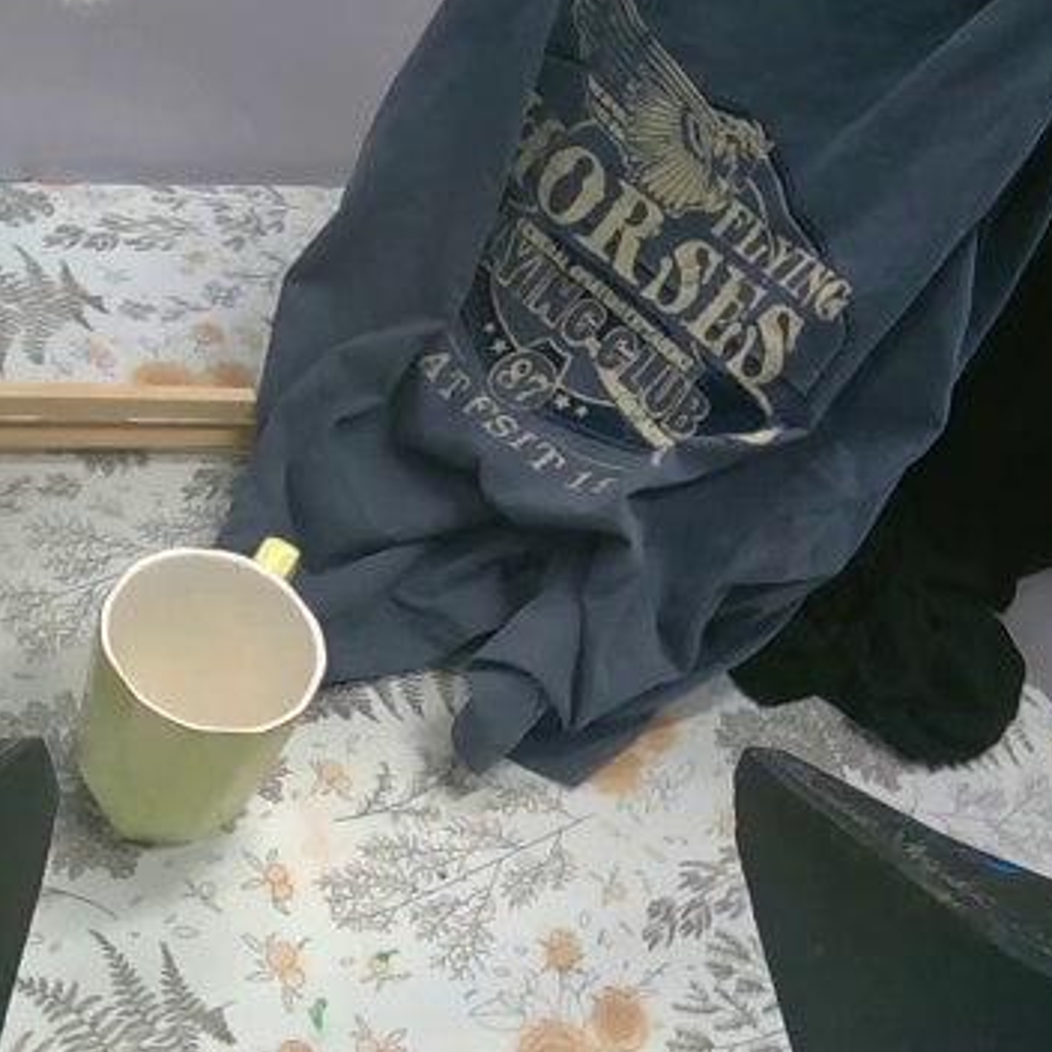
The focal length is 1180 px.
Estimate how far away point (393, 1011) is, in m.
0.487
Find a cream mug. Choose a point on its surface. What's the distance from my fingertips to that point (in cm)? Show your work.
Where the fingertips would meet: at (390, 774), depth: about 14.9 cm
Cream mug: at (207, 653), depth: about 45.8 cm
Forward = object depth - fingertip depth = 45.8 - 14.9 = 30.9 cm
Right of the fingertips: about -7.4 cm
Down from the fingertips: about -1.0 cm
Total distance = sqrt(forward^2 + right^2 + down^2) = sqrt(30.9^2 + (-7.4)^2 + (-1.0)^2) = 31.8 cm
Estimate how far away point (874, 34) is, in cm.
50.4
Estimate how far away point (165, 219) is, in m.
0.746
